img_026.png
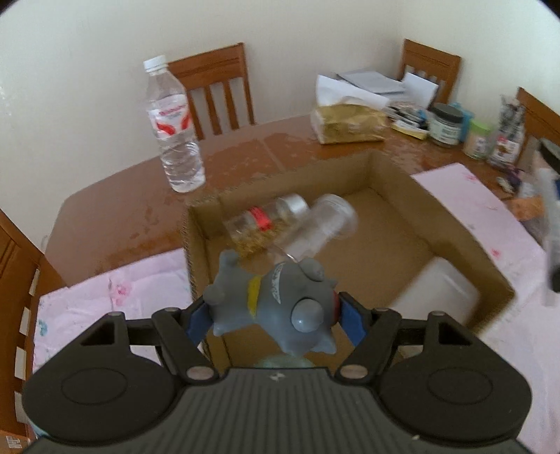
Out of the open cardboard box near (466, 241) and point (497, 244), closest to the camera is the open cardboard box near (466, 241).
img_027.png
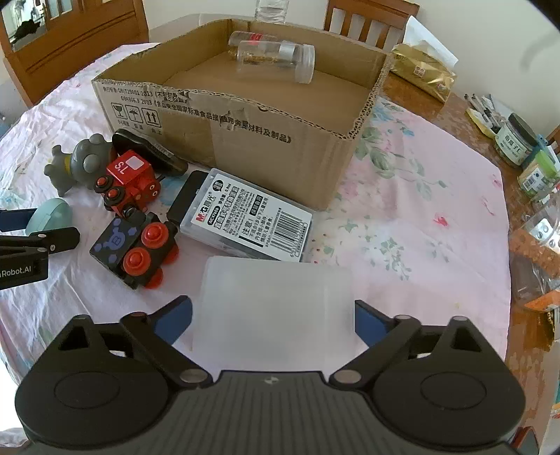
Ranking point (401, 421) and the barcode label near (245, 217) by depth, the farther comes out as the barcode label near (245, 217).
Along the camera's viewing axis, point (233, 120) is 6.2 in out.
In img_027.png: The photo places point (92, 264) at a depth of 6.6 in.
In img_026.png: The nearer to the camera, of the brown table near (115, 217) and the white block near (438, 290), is the white block.
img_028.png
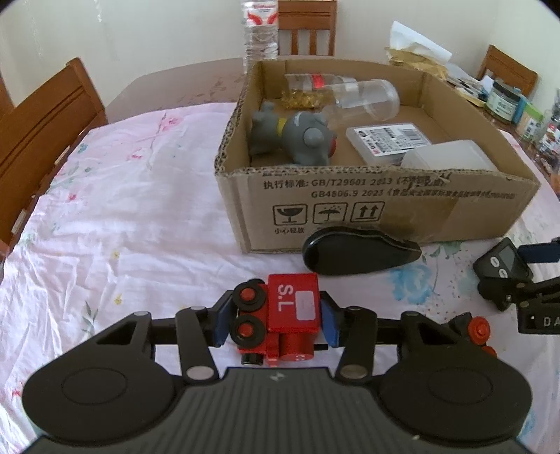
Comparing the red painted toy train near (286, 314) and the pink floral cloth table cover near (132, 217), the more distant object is the pink floral cloth table cover.
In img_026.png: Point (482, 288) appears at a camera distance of 7.4 in.
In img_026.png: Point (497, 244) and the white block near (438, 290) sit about 7.7 in from each other.
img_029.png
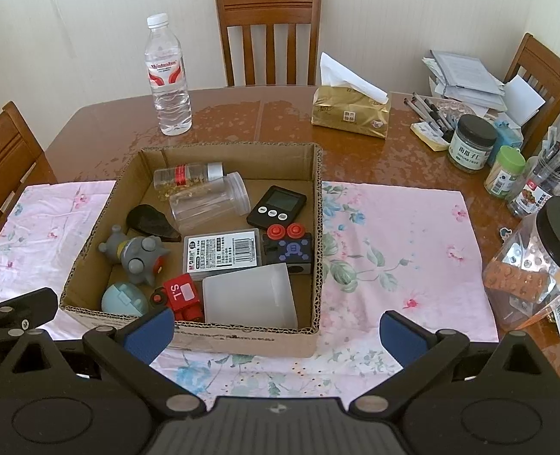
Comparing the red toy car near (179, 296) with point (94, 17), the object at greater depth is point (94, 17).
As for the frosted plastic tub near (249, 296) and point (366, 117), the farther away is point (366, 117).
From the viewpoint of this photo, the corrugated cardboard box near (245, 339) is 10.0 in away.
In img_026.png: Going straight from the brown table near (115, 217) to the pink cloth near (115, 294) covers 6.6 in.
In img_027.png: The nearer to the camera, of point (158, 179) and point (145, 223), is point (145, 223).
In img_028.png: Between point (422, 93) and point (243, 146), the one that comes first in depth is point (243, 146).
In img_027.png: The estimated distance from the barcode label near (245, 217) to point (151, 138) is 4.5 in.
